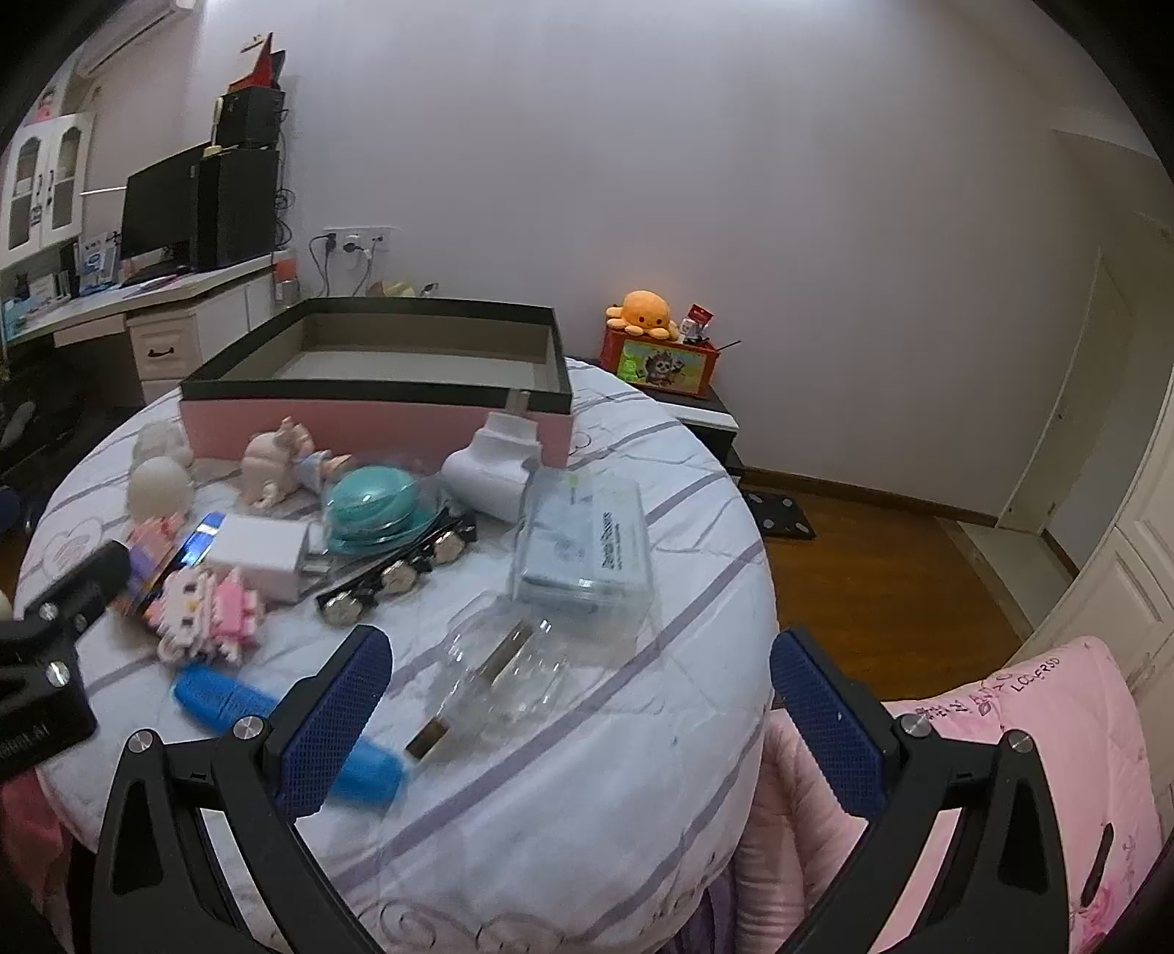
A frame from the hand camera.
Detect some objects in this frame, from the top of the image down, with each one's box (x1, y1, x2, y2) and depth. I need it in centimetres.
orange octopus plush: [606, 291, 679, 341]; 118.5 cm
pink cardboard box: [180, 298, 572, 473]; 24.4 cm
white plastic device: [441, 411, 542, 523]; 22.9 cm
teal round container: [324, 465, 418, 537]; 21.0 cm
clear plastic packaging: [510, 468, 653, 638]; 20.5 cm
black hair clip: [316, 506, 477, 627]; 21.6 cm
small white box: [203, 514, 310, 603]; 17.5 cm
clear plastic packaging: [420, 594, 567, 751]; 16.7 cm

